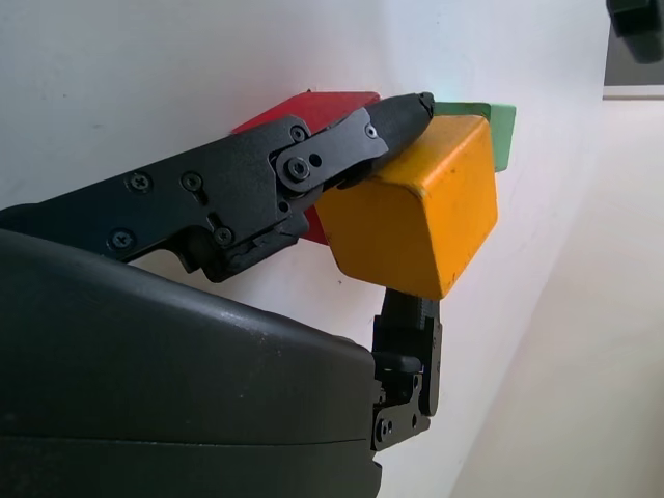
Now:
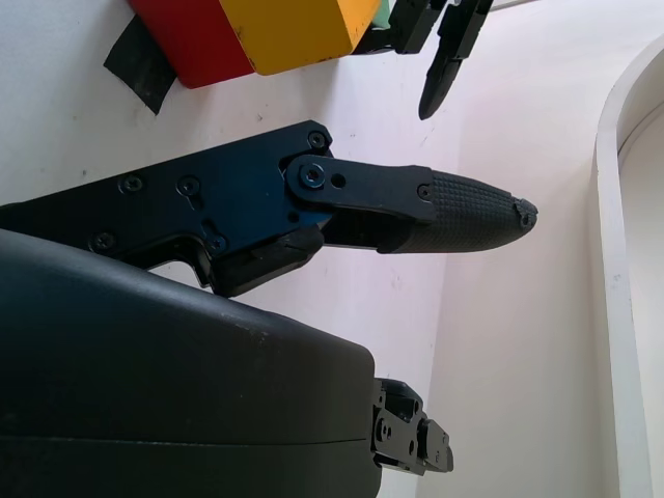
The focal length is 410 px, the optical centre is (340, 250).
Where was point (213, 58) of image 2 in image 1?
hidden
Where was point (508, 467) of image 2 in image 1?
out of view
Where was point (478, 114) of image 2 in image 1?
[600, 215]
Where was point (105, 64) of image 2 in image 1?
hidden
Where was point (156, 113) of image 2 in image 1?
hidden
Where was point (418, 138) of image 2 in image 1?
[519, 249]
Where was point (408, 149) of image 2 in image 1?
[503, 263]
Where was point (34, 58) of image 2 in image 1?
hidden
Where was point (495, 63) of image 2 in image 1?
[636, 164]
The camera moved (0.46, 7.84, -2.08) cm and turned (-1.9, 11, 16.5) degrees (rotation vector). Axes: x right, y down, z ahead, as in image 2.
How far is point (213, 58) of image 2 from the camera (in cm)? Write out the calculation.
In image 1: hidden, so can't triangulate
Depth ≈ 17.6 cm
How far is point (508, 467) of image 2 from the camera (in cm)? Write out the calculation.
In image 1: out of view, so can't triangulate
Depth ≈ 61.7 cm
